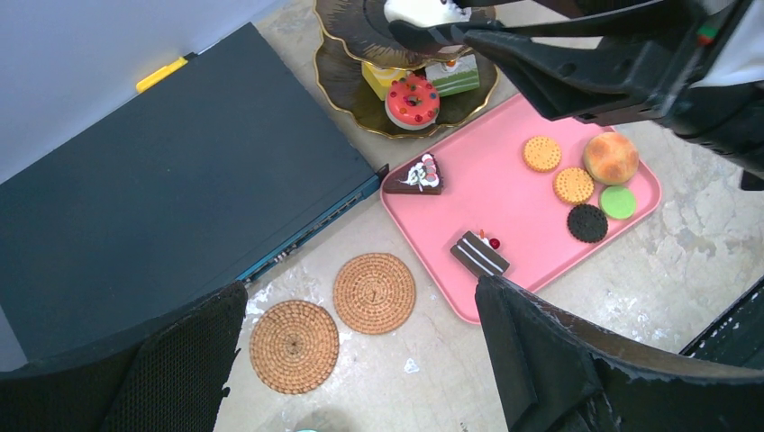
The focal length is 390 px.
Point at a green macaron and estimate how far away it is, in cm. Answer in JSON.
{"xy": [618, 202], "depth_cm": 47.7}
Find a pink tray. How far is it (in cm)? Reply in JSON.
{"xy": [504, 198], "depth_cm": 49.1}
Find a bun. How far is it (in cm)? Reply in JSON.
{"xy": [611, 158], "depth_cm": 46.1}
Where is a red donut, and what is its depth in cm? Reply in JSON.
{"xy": [413, 99], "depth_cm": 47.7}
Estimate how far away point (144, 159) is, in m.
0.487
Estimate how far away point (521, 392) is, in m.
0.106
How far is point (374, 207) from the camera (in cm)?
49.9
